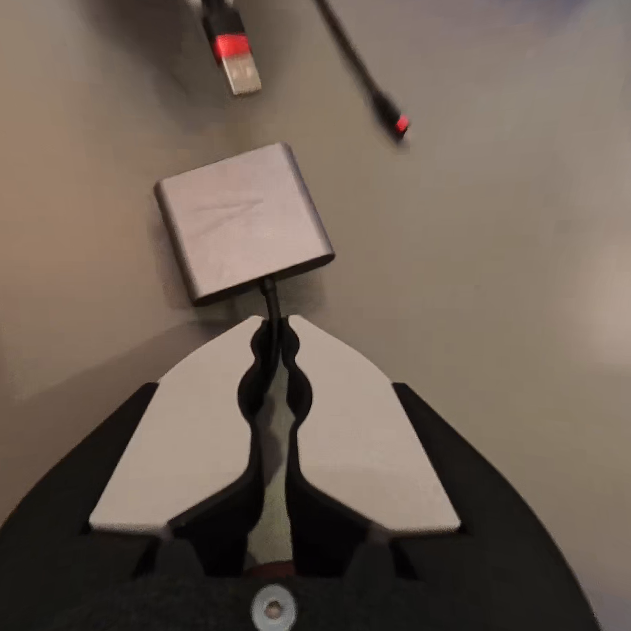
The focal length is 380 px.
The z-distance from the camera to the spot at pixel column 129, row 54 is 17.9 cm.
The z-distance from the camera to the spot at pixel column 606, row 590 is 20.3 cm.
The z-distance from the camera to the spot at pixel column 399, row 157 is 23.0 cm.
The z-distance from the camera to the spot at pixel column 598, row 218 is 28.9 cm.
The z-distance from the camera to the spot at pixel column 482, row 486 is 7.1 cm.
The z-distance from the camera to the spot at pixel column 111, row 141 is 16.4 cm.
